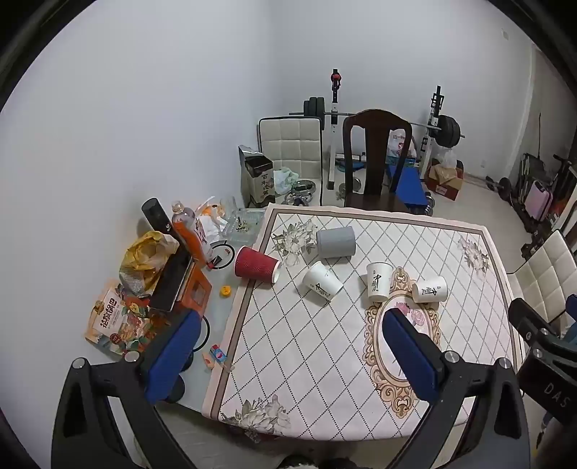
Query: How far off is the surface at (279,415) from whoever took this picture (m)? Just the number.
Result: 0.380
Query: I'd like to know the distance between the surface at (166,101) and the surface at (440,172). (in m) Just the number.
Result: 2.306
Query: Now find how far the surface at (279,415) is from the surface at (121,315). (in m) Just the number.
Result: 0.437
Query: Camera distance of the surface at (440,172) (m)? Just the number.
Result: 1.781
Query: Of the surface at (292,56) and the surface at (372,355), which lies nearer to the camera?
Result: surface at (372,355)
